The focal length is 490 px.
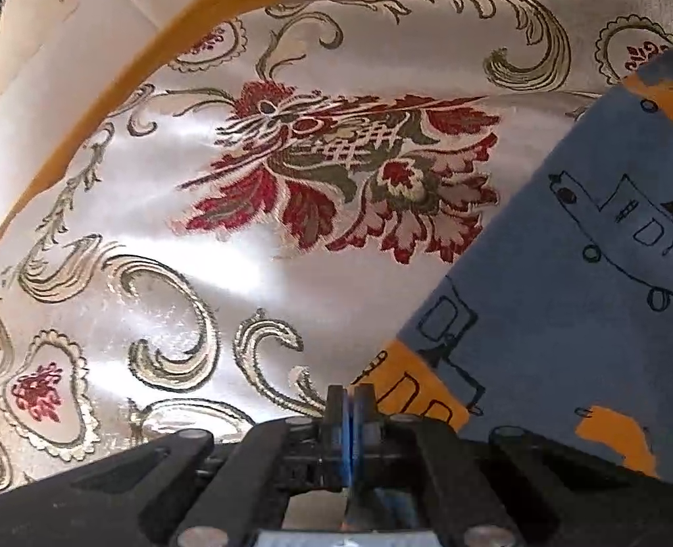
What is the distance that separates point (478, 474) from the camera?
0.075 m

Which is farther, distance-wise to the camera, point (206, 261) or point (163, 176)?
point (163, 176)

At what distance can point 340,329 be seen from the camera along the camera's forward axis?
0.198 m

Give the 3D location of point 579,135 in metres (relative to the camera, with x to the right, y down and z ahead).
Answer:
(0.109, -0.062, 0.194)

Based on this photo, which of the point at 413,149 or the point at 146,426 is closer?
the point at 146,426

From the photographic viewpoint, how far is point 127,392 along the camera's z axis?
0.188 m

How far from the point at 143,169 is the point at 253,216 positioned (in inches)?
3.98

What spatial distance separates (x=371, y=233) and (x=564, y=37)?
178mm

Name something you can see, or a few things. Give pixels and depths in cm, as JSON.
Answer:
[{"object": "white bedspread", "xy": [225, 284], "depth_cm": 20.4}]

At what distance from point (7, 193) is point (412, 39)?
0.441m

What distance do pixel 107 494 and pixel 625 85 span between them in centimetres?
26.1

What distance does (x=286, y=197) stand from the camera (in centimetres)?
22.0

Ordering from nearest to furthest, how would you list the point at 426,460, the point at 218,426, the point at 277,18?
the point at 426,460
the point at 218,426
the point at 277,18

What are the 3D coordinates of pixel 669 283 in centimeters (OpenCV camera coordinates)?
(13.4, 0.4, 16.3)

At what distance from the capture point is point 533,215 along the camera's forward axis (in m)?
0.187

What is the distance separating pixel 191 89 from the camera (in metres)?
0.312

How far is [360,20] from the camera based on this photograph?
294 mm

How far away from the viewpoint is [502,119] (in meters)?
0.204
